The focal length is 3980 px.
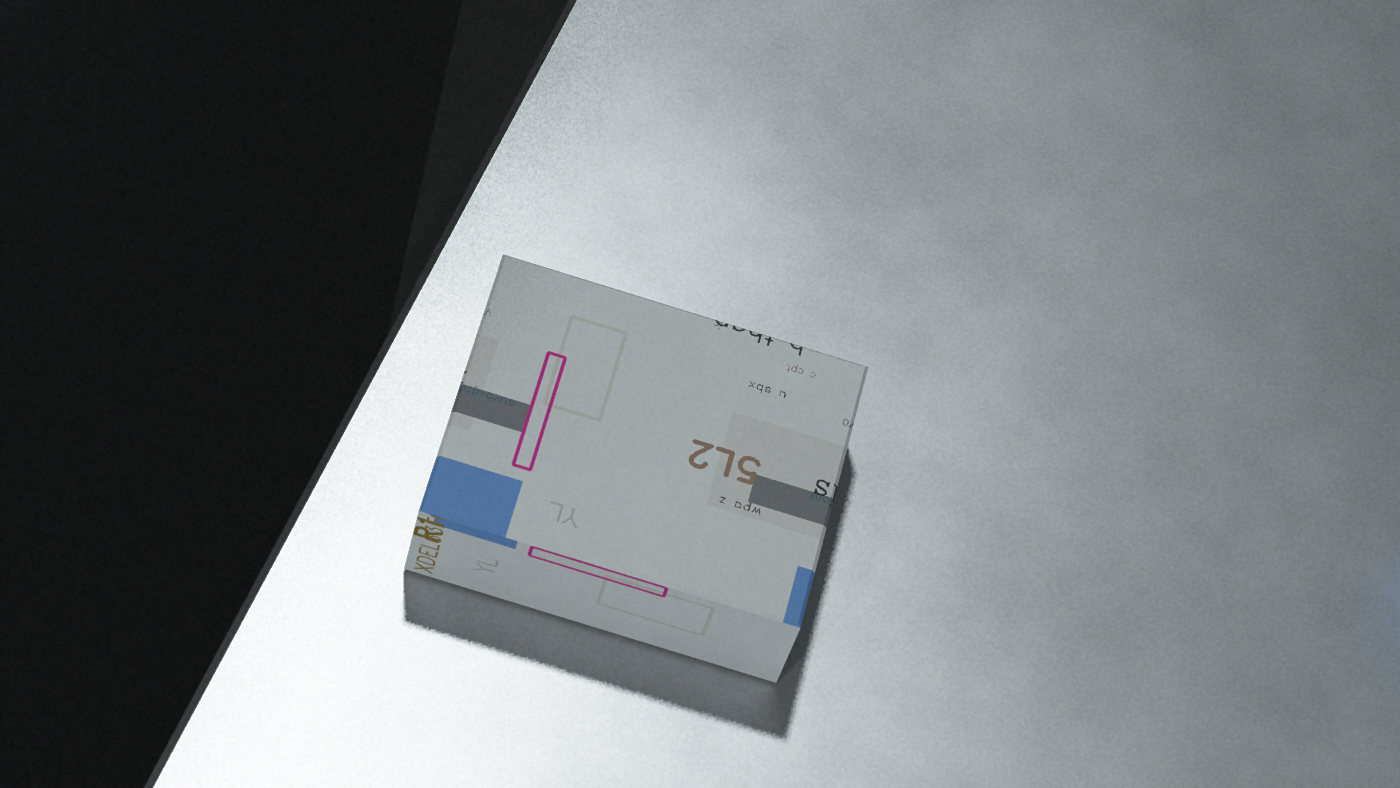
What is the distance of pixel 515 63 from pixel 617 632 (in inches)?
40.80

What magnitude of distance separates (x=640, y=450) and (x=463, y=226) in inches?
3.27

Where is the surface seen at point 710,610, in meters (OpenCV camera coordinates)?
(0.002, 0.045, 0.828)

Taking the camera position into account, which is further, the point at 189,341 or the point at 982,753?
the point at 189,341

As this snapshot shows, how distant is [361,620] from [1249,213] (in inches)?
9.47

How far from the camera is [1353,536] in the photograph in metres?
0.894

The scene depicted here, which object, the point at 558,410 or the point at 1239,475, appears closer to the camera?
the point at 558,410

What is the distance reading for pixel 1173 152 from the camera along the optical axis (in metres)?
0.941

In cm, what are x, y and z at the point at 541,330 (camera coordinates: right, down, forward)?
(-3.4, -1.4, 85.0)

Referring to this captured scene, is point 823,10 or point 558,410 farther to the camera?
point 823,10

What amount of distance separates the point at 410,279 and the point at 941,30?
2.825 feet

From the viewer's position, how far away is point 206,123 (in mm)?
1150

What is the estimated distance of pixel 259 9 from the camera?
1.153 m

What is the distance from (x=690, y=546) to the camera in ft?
2.722

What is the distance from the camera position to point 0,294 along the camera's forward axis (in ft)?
3.251

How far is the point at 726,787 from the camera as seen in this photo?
0.833 meters

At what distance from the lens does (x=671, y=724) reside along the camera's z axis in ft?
2.749

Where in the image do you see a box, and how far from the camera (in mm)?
[638,469], 837 mm
